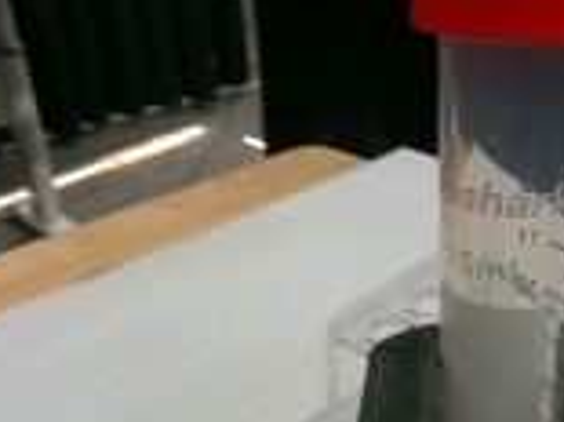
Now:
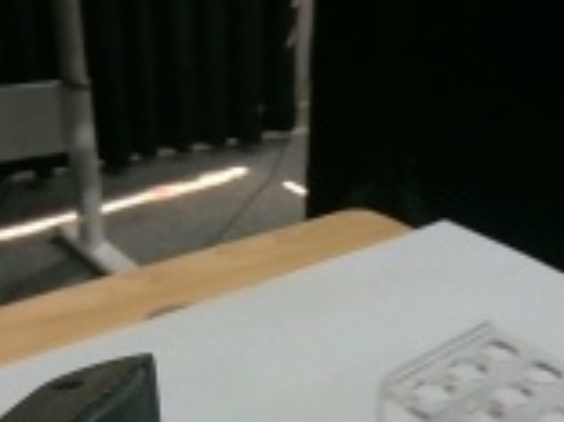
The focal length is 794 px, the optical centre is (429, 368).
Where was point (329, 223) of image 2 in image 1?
[277, 164]
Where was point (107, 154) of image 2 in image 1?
[55, 125]
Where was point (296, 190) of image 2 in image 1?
[256, 145]
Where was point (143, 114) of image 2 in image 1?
[88, 80]
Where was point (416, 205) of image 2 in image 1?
[380, 144]
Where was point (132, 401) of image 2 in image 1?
on the gripper
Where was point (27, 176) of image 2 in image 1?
out of view
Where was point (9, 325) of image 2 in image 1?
out of view
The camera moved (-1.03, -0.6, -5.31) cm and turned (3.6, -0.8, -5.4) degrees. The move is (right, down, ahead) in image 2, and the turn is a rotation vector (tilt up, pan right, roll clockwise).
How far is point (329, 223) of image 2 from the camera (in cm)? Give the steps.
In image 1: (277, 164)
Lens distortion: small
Without the rotation = (277, 164) rotated by (-3.6, 0.8, 5.4) degrees = (308, 204)
Parallax in x = 308 - 329 = -21 px
Pixels from centre = 308 - 429 = -121 px
Depth = (focal length * move right - pixels from centre * move ahead) / parallax = (794 * (-1.03) - (-121) * (-5.31)) / (-21) = (-817.82 - 642.51) / (-21) = -1460.33 / (-21) = 69.5 cm
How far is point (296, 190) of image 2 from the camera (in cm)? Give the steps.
In image 1: (256, 145)
Lens distortion: small
Without the rotation = (256, 145) rotated by (-3.6, 0.8, 5.4) degrees = (289, 184)
Parallax in x = 289 - 296 = -7 px, too small to triangulate
Depth ≈ 232.6 cm
